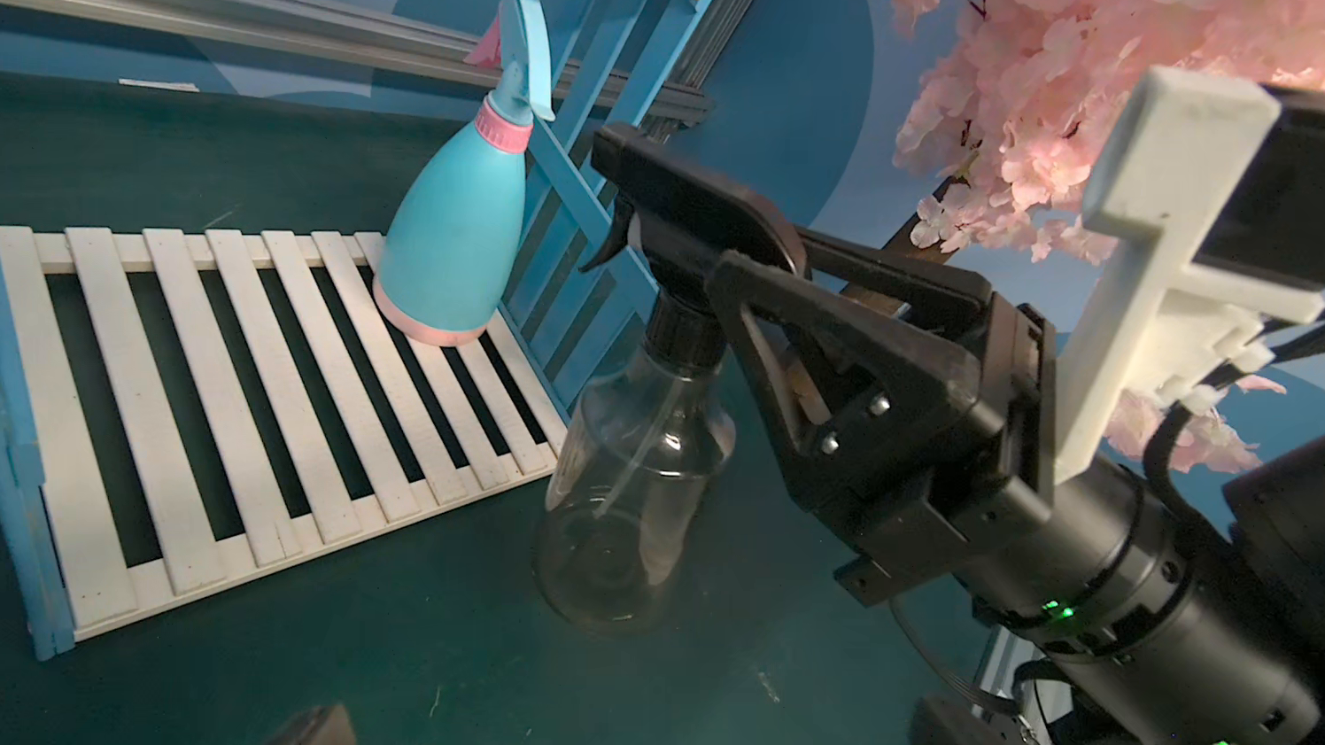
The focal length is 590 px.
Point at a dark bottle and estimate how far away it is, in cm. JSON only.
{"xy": [634, 497], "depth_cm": 25.4}
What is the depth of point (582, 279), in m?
0.40
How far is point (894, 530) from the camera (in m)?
0.17
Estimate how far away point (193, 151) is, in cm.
40.0
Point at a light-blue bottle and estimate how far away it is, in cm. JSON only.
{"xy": [452, 249], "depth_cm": 35.8}
